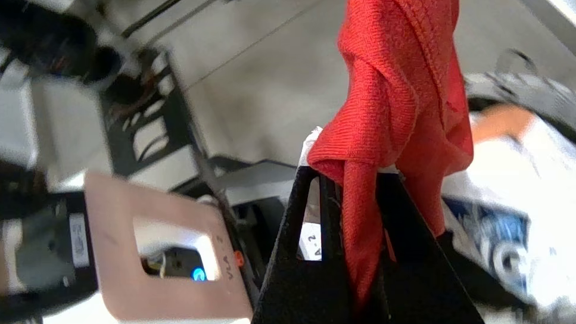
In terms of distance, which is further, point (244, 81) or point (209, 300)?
point (244, 81)

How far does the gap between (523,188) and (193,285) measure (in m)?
0.436

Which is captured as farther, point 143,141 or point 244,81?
point 244,81

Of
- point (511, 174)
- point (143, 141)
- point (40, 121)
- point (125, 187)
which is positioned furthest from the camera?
point (40, 121)

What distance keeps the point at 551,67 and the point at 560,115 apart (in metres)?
0.380

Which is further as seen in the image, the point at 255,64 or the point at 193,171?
the point at 255,64

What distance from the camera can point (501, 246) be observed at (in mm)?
496

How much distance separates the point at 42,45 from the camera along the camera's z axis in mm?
517

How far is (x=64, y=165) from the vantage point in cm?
138.3

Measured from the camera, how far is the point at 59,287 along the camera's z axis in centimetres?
28.6

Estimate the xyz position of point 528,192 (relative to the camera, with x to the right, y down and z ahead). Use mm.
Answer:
(322, 40, 491)

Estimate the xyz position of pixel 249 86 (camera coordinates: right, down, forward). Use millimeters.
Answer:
(-117, -235, 1194)

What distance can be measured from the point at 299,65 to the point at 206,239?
0.768 metres

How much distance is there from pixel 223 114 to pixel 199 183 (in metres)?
0.653

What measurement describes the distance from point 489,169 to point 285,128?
64.2 cm

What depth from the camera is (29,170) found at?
4.344ft

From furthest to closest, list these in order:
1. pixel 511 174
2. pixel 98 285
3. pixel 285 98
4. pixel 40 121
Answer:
pixel 40 121, pixel 285 98, pixel 511 174, pixel 98 285

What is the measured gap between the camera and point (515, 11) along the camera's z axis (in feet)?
3.022

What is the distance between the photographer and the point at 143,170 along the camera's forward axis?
24.47 inches

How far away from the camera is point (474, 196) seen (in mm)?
528

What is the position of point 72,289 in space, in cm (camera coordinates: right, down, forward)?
(-15.7, 9.3, 28.8)

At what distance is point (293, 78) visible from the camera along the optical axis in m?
1.138

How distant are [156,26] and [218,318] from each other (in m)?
1.302
